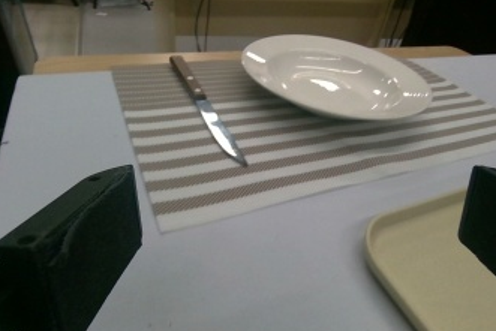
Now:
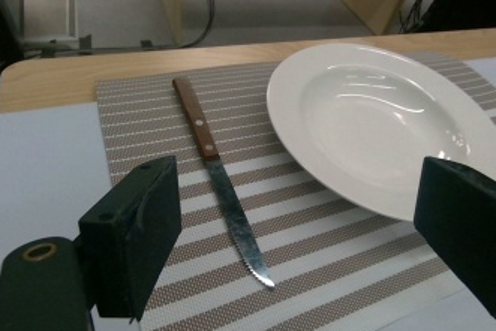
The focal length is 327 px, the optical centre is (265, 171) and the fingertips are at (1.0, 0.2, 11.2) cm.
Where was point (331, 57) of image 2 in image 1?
[294, 43]
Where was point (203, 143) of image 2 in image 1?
[193, 88]
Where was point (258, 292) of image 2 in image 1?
[235, 167]
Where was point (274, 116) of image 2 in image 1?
[249, 69]
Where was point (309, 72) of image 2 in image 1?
[275, 50]
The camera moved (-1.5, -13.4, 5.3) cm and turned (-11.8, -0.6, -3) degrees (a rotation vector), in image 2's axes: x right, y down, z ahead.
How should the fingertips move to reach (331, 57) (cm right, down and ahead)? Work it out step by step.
Match in image 1: (294, 43)
Lens distortion: small
Corrected for the turn = (294, 43) rotated by (11.8, 0.6, 3) degrees = (310, -41)
Shift in y = -41 - 57 = -98 px
Pixels from centre = -41 - 171 = -212 px
Depth = (focal length * move down - pixels from centre * move ahead) / shift = (327 * (-13.4) - (-212) * 5.3) / (-98) = (-4381.8 - (-1123.6)) / (-98) = -3258.2 / (-98) = 33.2 cm
Right of the camera = (x - centre x) * depth / focal length = (331 - 265) * 33.2 / 327 = 6.7 cm
Down from the camera = (y - centre y) * depth / focal length = (57 - 171) * 33.2 / 327 = -11.6 cm
Offset = (right, down, depth) - fingertips = (6.7, -11.6, 33.2) - (1.0, 0.2, 11.2) = (5.7, -11.8, 22.0) cm
Is that point where the fingertips would close? no
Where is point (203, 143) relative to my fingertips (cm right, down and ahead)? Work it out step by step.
Match in image 1: (193, 88)
Lens distortion: small
Corrected for the turn = (193, 88) rotated by (11.8, 0.6, 3) degrees = (198, 8)
Shift in y = 8 - 143 = -135 px
Pixels from centre = 8 - 171 = -163 px
Depth = (focal length * move down - pixels from centre * move ahead) / shift = (327 * (-13.4) - (-163) * 5.3) / (-135) = (-4381.8 - (-863.9)) / (-135) = -3517.9 / (-135) = 26.1 cm
Right of the camera = (x - centre x) * depth / focal length = (203 - 265) * 26.1 / 327 = -4.9 cm
Down from the camera = (y - centre y) * depth / focal length = (143 - 171) * 26.1 / 327 = -2.2 cm
Offset = (right, down, depth) - fingertips = (-4.9, -2.2, 26.1) - (1.0, 0.2, 11.2) = (-5.9, -2.4, 14.9) cm
Is that point where the fingertips would close? no
